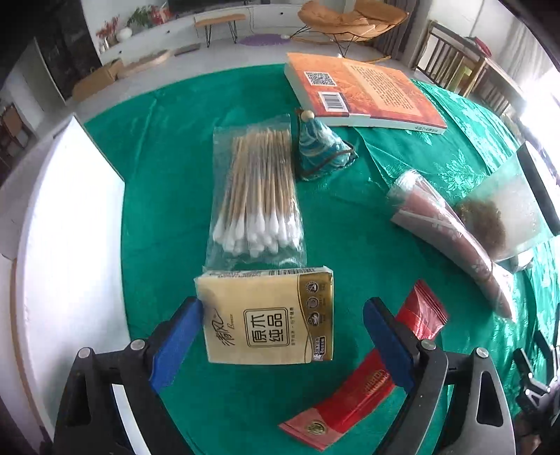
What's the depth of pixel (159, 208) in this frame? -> Around 0.162m.
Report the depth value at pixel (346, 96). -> 0.193m, roughly.
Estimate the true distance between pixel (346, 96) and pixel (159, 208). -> Best guess: 0.223m.
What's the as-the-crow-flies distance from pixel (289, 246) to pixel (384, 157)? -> It comes to 0.144m.
